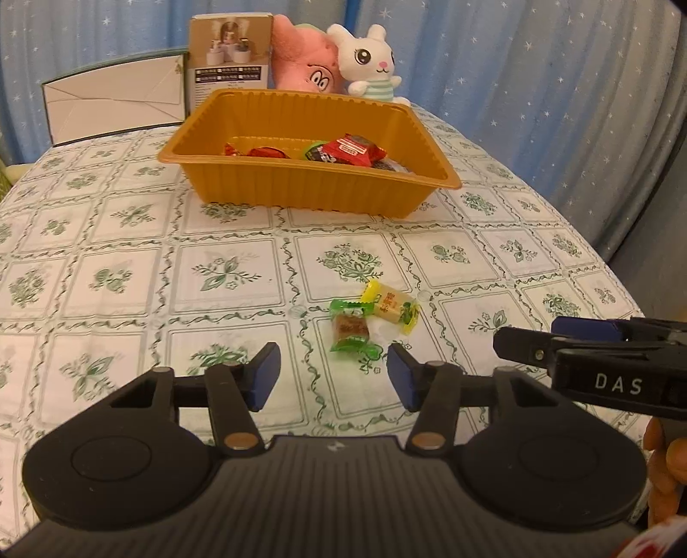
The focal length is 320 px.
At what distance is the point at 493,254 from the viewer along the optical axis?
0.978ft

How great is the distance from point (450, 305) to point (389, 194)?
114mm

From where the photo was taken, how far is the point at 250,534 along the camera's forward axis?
0.036 metres

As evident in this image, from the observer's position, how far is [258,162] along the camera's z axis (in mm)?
234

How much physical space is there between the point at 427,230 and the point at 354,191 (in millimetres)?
86

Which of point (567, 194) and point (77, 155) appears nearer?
point (77, 155)

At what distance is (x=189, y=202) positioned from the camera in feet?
0.947

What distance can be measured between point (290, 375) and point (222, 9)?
80.7 centimetres

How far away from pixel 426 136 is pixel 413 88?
0.492 meters

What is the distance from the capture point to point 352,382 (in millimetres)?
187

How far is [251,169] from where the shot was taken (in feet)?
0.818

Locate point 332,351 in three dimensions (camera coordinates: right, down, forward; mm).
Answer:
(-2, 51, 200)

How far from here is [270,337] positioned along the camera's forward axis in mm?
202

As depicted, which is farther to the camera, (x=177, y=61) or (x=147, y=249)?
(x=177, y=61)

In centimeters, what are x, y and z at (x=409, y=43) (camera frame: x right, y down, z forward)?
(17.1, -52.4, 58.5)

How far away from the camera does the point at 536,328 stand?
23.3cm

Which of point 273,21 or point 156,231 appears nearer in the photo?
point 156,231

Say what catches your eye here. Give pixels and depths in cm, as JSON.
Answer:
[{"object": "upright box", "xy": [232, 56], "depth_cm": 39.9}]
